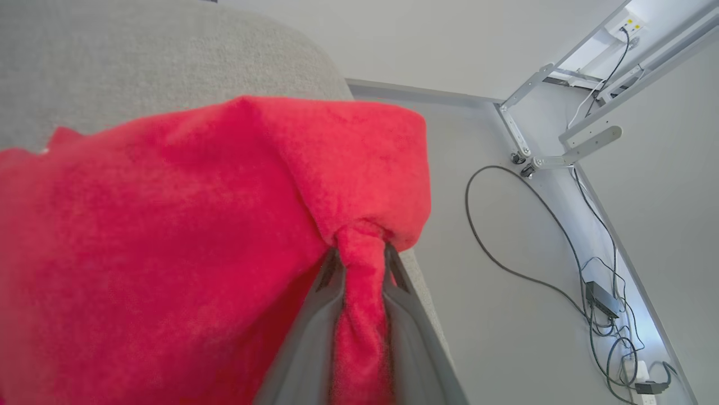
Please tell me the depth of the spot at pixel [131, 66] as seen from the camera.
About 191 mm from the camera.
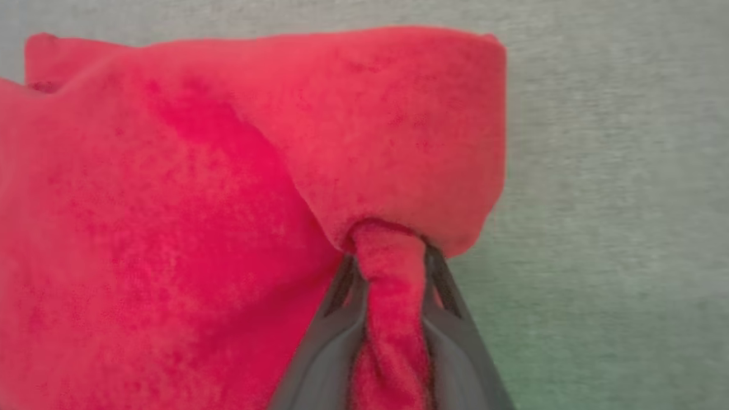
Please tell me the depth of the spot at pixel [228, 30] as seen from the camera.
About 178 mm from the camera.
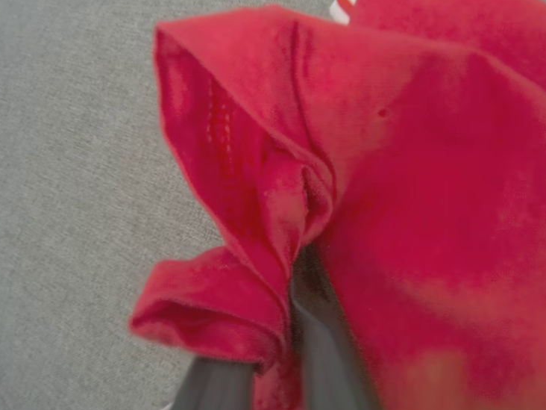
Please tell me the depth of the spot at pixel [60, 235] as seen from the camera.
About 153 mm from the camera.
